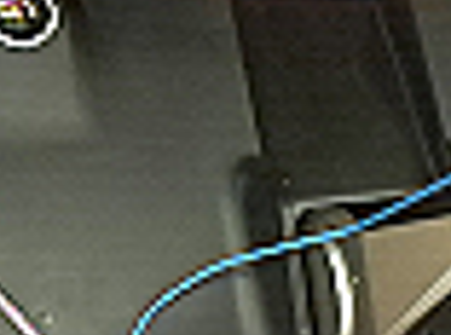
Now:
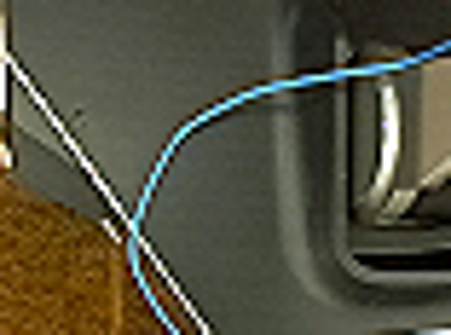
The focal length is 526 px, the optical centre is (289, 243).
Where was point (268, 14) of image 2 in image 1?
[217, 189]
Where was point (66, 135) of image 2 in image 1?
out of view
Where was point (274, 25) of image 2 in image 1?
[224, 198]
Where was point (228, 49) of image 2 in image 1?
[183, 227]
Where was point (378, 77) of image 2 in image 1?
[324, 245]
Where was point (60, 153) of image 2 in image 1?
out of view
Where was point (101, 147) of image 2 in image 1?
out of view
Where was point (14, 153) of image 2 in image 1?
out of view
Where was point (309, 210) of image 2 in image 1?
out of view
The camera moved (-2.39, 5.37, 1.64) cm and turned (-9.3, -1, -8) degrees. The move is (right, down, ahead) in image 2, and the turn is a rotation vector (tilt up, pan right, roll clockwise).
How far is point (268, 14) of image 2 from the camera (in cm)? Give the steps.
Match in image 1: (217, 189)
Lens distortion: small
Without the rotation = (217, 189) rotated by (9.3, 1, 8) degrees = (239, 92)
Parallax in y = 92 - 14 = 78 px
Pixels from centre = 92 - 243 = -151 px
Depth = (focal length × move down - pixels from centre × move ahead) / parallax = (526 × 5.37 - (-151) × 1.64) / 78 = (2824.62 - (-247.64)) / 78 = 3072.26 / 78 = 39.4 cm
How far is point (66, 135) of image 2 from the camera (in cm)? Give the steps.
Match in image 1: out of view, so can't triangulate
Depth by eye ≈ 35.6 cm
